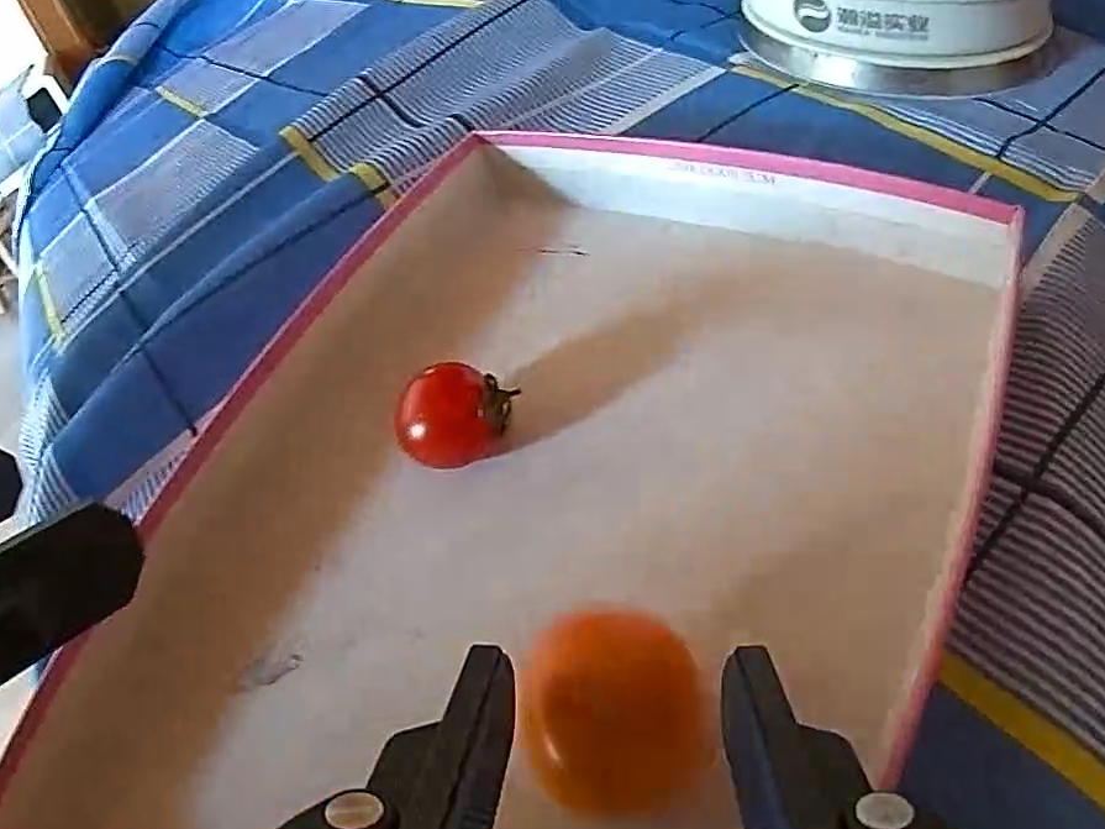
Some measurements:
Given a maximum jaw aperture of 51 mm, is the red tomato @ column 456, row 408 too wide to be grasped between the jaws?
No
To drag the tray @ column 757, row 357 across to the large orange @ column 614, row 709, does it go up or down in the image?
Down
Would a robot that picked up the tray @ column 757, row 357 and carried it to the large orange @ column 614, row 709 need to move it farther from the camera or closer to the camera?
Closer
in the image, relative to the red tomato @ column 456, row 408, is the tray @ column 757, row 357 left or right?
Right
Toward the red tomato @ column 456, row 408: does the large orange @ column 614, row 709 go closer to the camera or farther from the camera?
Farther
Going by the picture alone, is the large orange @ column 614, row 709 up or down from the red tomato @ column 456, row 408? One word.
Down
